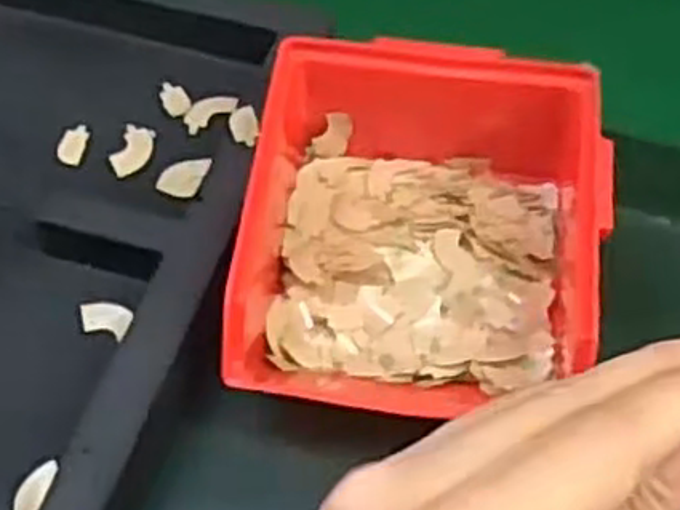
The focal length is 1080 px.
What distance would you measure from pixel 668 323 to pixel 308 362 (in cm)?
15.0

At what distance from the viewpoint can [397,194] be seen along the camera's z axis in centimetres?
43.0

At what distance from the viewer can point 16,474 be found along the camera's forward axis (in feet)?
1.180

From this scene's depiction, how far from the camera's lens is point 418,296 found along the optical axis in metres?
0.400

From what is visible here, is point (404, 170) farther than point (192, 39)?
No

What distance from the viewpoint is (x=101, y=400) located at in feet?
1.158

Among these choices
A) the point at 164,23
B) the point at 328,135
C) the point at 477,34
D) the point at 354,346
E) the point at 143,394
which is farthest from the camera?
the point at 477,34

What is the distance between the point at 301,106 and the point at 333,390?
11.7cm

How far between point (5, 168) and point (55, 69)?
0.054 m

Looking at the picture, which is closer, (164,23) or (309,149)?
(309,149)

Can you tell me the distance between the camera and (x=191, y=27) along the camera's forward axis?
1.772 ft

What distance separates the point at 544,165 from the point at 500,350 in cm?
8.8

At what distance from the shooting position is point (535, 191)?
0.435 metres

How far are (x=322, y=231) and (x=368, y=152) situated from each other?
0.145 feet

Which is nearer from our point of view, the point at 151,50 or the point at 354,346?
the point at 354,346

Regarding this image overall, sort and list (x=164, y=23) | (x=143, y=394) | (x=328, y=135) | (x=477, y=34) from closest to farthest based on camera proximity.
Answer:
1. (x=143, y=394)
2. (x=328, y=135)
3. (x=164, y=23)
4. (x=477, y=34)

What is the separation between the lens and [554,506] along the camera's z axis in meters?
0.198

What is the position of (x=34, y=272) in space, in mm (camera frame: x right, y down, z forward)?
(-113, 6, 412)

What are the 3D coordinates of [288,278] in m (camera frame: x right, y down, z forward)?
(-0.019, 0.009, 0.409)

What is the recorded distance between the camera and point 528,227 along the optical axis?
16.35 inches

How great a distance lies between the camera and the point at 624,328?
0.439 metres

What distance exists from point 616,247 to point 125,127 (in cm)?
20.7

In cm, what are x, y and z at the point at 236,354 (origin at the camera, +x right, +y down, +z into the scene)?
(-3.3, 3.2, 35.2)
